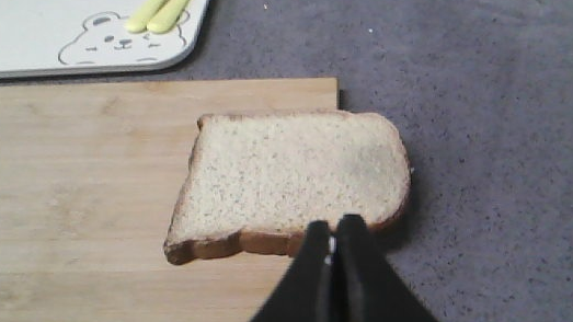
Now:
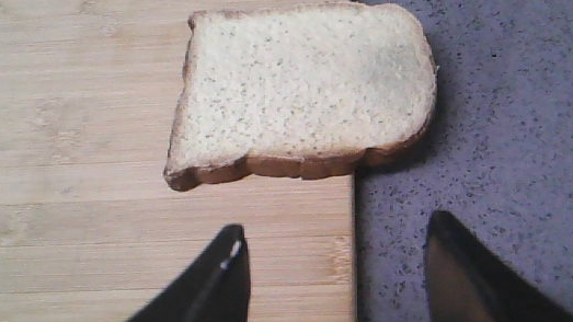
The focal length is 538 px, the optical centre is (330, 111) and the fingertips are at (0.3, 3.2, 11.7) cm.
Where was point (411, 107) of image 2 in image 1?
[387, 195]
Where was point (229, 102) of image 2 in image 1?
[228, 187]
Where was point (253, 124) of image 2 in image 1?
[248, 205]
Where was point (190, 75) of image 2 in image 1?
[195, 163]
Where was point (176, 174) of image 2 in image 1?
[175, 246]
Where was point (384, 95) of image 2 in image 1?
[364, 185]
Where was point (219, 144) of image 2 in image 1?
[216, 221]
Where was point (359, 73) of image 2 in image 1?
[344, 166]
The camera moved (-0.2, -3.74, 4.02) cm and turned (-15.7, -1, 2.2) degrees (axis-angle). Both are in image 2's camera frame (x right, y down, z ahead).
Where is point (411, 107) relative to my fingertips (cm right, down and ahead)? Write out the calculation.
In image 1: (387, 195)
Lens distortion: small
Corrected for the turn = (387, 195) rotated by (15.7, 1, -2.2) degrees = (397, 44)
Shift in y = 44 - 107 = -63 px
Pixels from centre = 44 - 111 = -67 px
Depth = (focal length * move down - pixels from centre * move ahead) / shift = (538 * (-3.74) - (-67) * 4.02) / (-63) = (-2012.12 - (-269.34)) / (-63) = -1742.78 / (-63) = 27.7 cm
Right of the camera = (x - centre x) * depth / focal length = (411 - 330) * 27.7 / 538 = 4.2 cm
Down from the camera = (y - centre y) * depth / focal length = (107 - 111) * 27.7 / 538 = -0.2 cm
From the fingertips = (right, down, depth) - fingertips = (4.2, -0.2, 27.7) - (0.3, 3.2, 11.7) = (3.9, -3.4, 16.0) cm
Between the fingers? no
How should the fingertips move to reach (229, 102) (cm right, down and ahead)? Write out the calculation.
In image 1: (228, 187)
Lens distortion: small
Corrected for the turn = (228, 187) rotated by (15.7, 1, -2.2) degrees = (238, 42)
Shift in y = 42 - 102 = -60 px
Pixels from centre = 42 - 111 = -69 px
Depth = (focal length * move down - pixels from centre * move ahead) / shift = (538 * (-3.74) - (-69) * 4.02) / (-60) = (-2012.12 - (-277.38)) / (-60) = -1734.74 / (-60) = 28.9 cm
Right of the camera = (x - centre x) * depth / focal length = (229 - 330) * 28.9 / 538 = -5.4 cm
Down from the camera = (y - centre y) * depth / focal length = (102 - 111) * 28.9 / 538 = -0.5 cm
From the fingertips = (right, down, depth) - fingertips = (-5.4, -0.5, 28.9) - (0.3, 3.2, 11.7) = (-5.7, -3.7, 17.2) cm
Between the fingers? no
